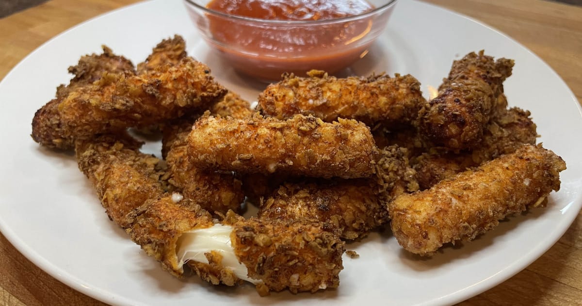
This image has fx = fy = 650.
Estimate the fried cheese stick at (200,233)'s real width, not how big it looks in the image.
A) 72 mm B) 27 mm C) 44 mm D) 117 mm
B) 27 mm
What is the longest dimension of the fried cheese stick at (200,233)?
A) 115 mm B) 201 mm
A) 115 mm
